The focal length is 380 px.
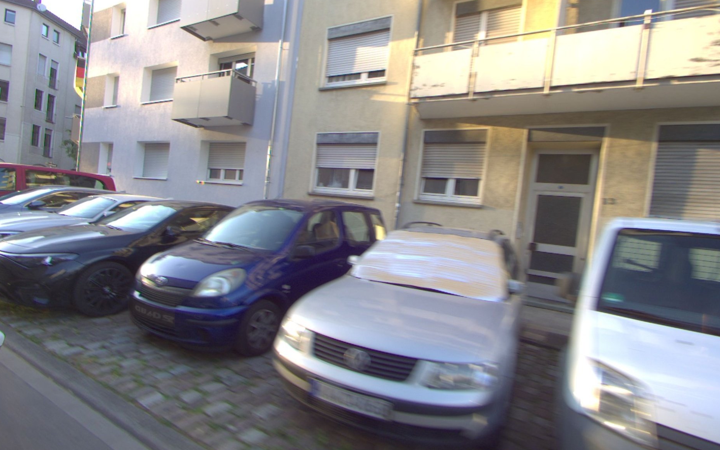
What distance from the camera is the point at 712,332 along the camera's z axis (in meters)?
2.22

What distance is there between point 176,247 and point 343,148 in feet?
21.2

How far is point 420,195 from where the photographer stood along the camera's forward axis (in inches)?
357

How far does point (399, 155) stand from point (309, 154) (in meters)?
2.78

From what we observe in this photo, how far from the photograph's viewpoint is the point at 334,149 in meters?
10.5

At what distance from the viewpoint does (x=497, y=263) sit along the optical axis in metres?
3.51

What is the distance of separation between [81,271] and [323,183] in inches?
344

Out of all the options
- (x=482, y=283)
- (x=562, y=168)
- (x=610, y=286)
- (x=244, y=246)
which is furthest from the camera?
(x=562, y=168)

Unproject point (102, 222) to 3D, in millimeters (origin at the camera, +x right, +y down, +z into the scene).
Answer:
(-4042, -42, 6017)

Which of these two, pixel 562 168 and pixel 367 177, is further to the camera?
pixel 367 177

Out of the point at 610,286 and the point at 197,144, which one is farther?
the point at 197,144

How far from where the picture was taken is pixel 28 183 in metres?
10.1

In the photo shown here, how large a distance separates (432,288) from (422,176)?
6.20m

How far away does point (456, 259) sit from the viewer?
357 centimetres

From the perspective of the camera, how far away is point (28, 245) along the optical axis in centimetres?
442

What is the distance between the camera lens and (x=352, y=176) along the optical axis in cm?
1012

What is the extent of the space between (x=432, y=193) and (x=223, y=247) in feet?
20.5

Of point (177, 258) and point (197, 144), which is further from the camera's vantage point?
point (197, 144)

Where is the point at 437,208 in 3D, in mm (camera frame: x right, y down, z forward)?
(1787, -364, 8745)

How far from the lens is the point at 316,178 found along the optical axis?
10.8 metres

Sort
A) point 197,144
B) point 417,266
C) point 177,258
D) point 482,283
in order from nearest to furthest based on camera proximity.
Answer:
point 482,283 → point 417,266 → point 177,258 → point 197,144

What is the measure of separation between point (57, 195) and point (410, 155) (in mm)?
8315

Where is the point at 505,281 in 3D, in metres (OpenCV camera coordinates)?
(1.28, 0.48, 3.35)
